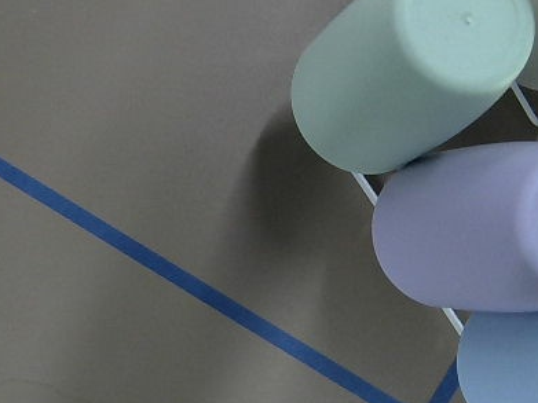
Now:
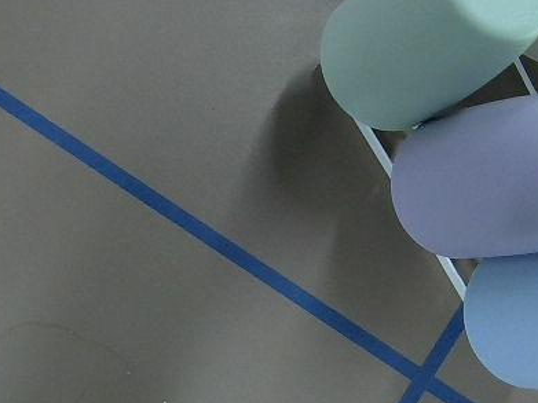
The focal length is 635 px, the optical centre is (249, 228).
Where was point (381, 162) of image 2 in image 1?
[371, 200]
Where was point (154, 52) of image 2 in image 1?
[128, 96]
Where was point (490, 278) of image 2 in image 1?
[482, 334]
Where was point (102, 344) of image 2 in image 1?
[87, 401]
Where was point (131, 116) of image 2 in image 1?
[107, 163]
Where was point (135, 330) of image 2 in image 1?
[120, 385]
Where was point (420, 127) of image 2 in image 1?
[403, 169]
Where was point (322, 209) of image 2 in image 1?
[310, 252]
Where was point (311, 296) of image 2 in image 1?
[302, 343]
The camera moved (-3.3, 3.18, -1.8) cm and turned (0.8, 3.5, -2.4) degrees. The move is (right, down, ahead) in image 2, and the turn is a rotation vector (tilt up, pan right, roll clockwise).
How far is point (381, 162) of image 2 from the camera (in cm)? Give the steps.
Match in image 1: (371, 200)
Lens distortion: small
With the camera's turn undone = (371, 200) rotated by (-0.8, -3.5, 2.4) degrees = (332, 213)
Shift in y = 213 − 162 = 51 px
Pixels from centre = 213 − 228 = -15 px
Depth = (focal length × move down − pixels from centre × move ahead) / shift = (635 × 3.18 − (-15) × (-1.8)) / 51 = (2019.3 − 27) / 51 = 1992.3 / 51 = 39.1 cm
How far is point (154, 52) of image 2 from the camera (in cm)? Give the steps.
Match in image 1: (128, 96)
Lens distortion: small
With the camera's turn undone = (128, 96) rotated by (-0.8, -3.5, 2.4) degrees = (93, 98)
Shift in x = 93 − 154 = -61 px
Pixels from centre = 93 − 249 = -156 px
Depth = (focal length × move right − pixels from centre × move ahead) / shift = (635 × (-3.3) − (-156) × (-1.8)) / (-61) = (-2095.5 − 280.8) / (-61) = -2376.3 / (-61) = 39.0 cm
